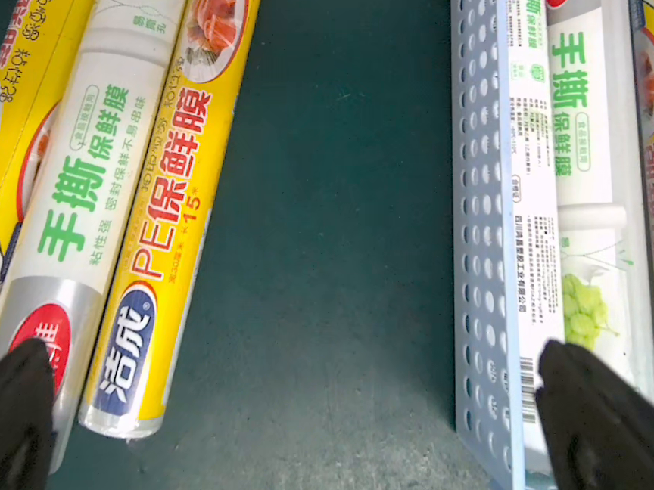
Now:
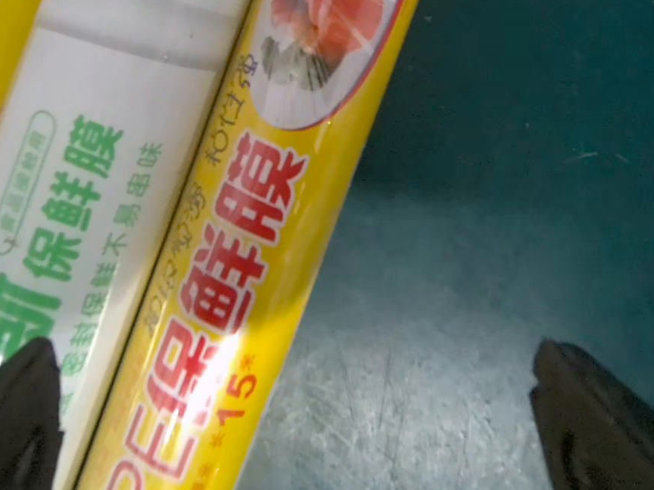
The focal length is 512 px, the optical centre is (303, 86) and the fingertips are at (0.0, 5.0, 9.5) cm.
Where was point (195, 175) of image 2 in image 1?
[160, 113]
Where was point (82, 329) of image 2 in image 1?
[114, 186]
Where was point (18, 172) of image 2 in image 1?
[82, 113]
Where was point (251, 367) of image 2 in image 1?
[197, 193]
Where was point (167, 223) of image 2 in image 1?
[149, 135]
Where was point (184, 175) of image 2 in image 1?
[155, 113]
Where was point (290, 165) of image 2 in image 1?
[204, 98]
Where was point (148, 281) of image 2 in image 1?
[144, 161]
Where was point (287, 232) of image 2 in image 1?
[207, 127]
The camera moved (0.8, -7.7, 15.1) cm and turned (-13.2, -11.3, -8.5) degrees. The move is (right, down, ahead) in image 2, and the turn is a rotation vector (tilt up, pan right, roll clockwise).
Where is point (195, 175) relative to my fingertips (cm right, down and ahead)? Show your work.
Match in image 1: (160, 113)
Lens distortion: small
Corrected for the turn = (160, 113) rotated by (13.2, 11.3, 8.5) degrees = (269, -19)
Shift in y = -19 - 175 = -194 px
Pixels from centre = -19 - 86 = -105 px
Depth = (focal length * move down - pixels from centre * move ahead) / shift = (512 * (-7.7) - (-105) * 15.1) / (-194) = (-3942.4 - (-1585.5)) / (-194) = -2356.9 / (-194) = 12.1 cm
Right of the camera = (x - centre x) * depth / focal length = (195 - 303) * 12.1 / 512 = -2.6 cm
Down from the camera = (y - centre y) * depth / focal length = (175 - 86) * 12.1 / 512 = 2.1 cm
From the fingertips = (right, down, depth) - fingertips = (-2.6, 2.1, 12.1) - (0.0, 5.0, 9.5) = (-2.6, -2.9, 2.6) cm
Would the fingertips close on that exact spot? no
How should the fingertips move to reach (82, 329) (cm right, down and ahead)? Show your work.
Match in image 1: (114, 186)
Lens distortion: small
Corrected for the turn = (114, 186) rotated by (13.2, 11.3, 8.5) degrees = (221, 45)
Shift in y = 45 - 329 = -284 px
Pixels from centre = 45 - 86 = -41 px
Depth = (focal length * move down - pixels from centre * move ahead) / shift = (512 * (-7.7) - (-41) * 15.1) / (-284) = (-3942.4 - (-619.1)) / (-284) = -3323.3 / (-284) = 11.7 cm
Right of the camera ≈ -5.1 cm
Down from the camera ≈ 5.2 cm
From the fingertips = (right, down, depth) - fingertips = (-5.1, 5.2, 11.7) - (0.0, 5.0, 9.5) = (-5.1, 0.2, 2.2) cm
Would the fingertips close on that exact spot? no
